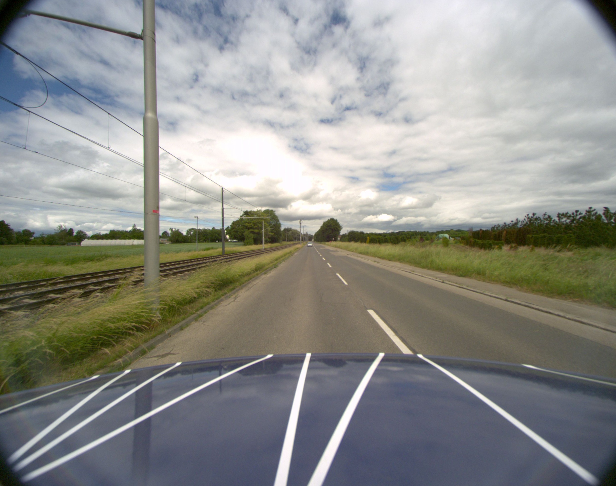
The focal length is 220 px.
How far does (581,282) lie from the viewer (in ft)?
21.6

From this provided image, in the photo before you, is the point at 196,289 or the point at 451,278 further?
the point at 451,278

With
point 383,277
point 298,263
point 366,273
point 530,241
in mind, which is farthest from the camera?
point 530,241

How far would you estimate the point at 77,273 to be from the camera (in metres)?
13.5

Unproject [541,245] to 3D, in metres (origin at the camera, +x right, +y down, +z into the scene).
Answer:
(25.04, -0.02, 23.33)

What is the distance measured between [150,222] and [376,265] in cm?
1398

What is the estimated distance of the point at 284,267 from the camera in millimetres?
15394

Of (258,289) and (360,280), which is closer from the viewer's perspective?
(258,289)

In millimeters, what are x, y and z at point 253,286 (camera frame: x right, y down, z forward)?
(-2249, 1656, 8791)

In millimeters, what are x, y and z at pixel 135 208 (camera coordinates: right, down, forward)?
(-2931, -627, 3642)

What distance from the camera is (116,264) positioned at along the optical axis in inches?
675

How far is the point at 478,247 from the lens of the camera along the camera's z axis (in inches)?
1173

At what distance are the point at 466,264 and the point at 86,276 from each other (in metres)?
19.7

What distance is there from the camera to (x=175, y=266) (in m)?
16.7

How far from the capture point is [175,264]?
18901mm

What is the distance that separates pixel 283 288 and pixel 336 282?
2.20 m

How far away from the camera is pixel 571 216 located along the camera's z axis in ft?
81.1

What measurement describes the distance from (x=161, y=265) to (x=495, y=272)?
21.4m

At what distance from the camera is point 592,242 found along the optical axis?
19283mm

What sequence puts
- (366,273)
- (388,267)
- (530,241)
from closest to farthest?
(366,273) → (388,267) → (530,241)

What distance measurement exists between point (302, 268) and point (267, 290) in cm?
651

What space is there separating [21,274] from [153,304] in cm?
1484
